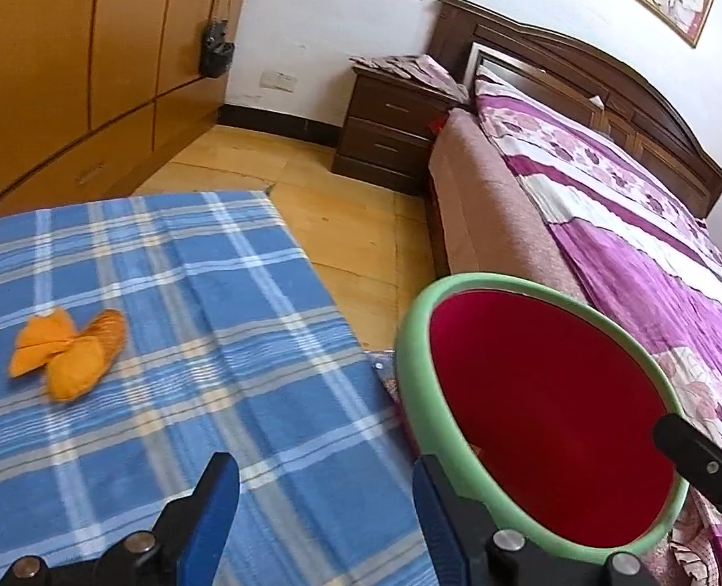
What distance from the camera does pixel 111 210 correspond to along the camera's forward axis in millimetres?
298

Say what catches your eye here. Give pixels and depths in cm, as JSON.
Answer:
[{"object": "blue checked tablecloth", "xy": [122, 263], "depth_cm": 25.4}]

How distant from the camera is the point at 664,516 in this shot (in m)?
0.181

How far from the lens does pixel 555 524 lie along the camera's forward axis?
319 mm

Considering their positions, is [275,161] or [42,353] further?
[275,161]

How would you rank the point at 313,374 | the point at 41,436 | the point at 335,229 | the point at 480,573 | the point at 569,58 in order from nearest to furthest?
the point at 480,573 < the point at 41,436 < the point at 313,374 < the point at 335,229 < the point at 569,58

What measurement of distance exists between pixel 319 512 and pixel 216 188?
1495mm

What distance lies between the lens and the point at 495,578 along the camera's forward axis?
6.3 cm

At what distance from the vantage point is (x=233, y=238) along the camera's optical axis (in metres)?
0.312

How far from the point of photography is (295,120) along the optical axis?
1998 mm

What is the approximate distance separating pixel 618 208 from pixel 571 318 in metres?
1.157

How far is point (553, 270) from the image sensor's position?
28.18 inches

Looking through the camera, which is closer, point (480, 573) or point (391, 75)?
point (480, 573)

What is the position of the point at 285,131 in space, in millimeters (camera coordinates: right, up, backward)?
(-381, 861, -2034)

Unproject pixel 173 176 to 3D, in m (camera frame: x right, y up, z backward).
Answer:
(-0.725, 0.485, -1.470)

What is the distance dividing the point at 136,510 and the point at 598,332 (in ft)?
1.213

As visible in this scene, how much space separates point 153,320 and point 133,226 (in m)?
0.110

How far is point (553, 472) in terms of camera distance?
35.8 cm
